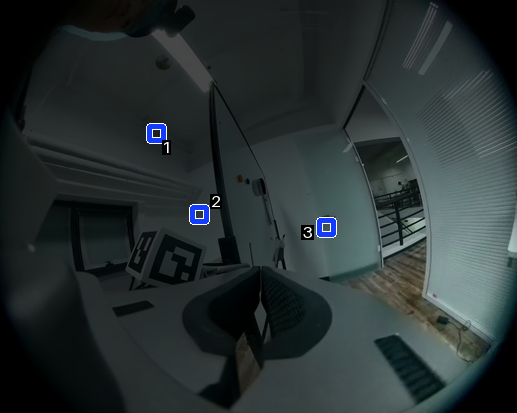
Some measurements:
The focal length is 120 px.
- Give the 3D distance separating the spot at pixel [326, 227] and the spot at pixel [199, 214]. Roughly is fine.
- 7ft
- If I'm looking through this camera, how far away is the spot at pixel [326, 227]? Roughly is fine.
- 5ft
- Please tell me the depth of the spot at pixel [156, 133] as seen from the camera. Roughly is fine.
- 6ft
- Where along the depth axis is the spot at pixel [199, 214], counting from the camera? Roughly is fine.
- 7ft
